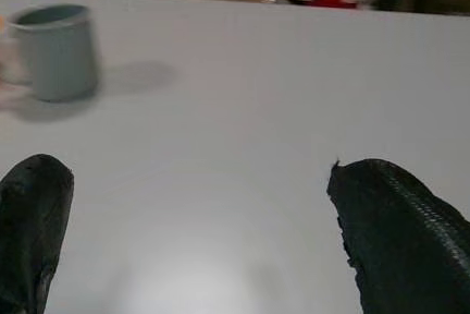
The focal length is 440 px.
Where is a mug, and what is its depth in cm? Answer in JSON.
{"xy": [42, 49], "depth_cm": 40.6}
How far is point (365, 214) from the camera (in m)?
0.086
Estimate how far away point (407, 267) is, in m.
0.072
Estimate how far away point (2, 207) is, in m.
0.073
